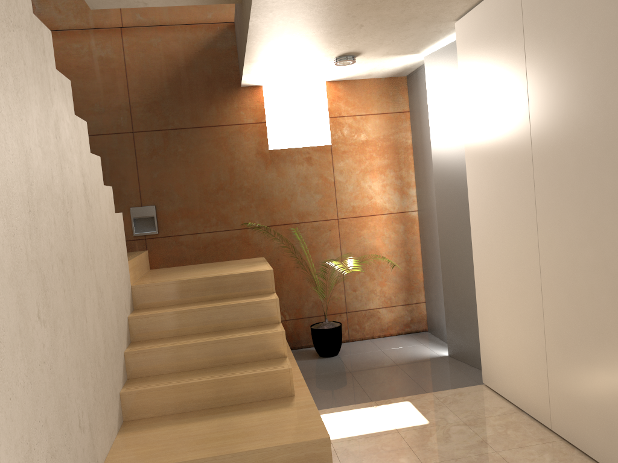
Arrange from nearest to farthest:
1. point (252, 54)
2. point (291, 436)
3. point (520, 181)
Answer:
point (291, 436) → point (520, 181) → point (252, 54)

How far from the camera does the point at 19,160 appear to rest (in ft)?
6.59

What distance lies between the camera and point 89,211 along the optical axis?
2.95 m

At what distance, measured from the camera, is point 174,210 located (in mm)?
4916

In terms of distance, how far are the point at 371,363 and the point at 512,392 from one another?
1414 mm

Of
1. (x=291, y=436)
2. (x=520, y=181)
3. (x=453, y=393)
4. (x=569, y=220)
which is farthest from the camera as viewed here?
(x=453, y=393)

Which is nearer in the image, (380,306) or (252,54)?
(252,54)

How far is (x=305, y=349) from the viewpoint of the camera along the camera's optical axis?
5122 millimetres

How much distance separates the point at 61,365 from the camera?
2.24 metres

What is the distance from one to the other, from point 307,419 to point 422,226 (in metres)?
2.69

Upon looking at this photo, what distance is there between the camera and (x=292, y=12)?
10.3 feet

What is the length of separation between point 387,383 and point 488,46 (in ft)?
8.03

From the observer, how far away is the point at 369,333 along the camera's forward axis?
17.3 feet

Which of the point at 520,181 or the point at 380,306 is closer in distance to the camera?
the point at 520,181

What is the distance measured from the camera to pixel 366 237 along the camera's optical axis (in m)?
5.21

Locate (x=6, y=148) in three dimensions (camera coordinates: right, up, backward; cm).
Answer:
(-108, 30, -191)

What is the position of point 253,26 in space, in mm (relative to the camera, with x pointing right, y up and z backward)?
(-344, 1265, -3296)

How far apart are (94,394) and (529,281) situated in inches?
94.4

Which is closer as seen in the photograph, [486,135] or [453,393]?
[486,135]

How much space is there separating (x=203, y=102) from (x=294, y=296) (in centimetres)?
201

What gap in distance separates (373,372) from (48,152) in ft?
9.70

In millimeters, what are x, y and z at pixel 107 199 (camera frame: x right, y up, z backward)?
(-1296, 203, -3436)

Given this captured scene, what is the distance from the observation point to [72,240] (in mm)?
2587
